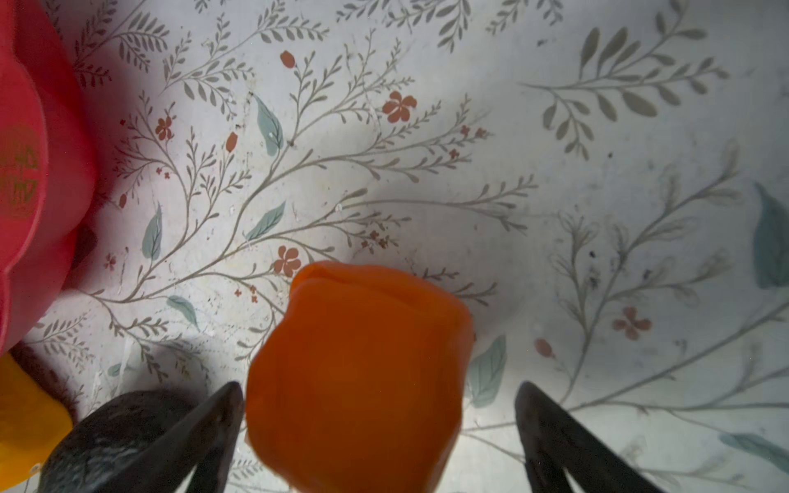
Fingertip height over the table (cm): 3.8
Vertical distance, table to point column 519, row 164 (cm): 0.0
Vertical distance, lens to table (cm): 12.8
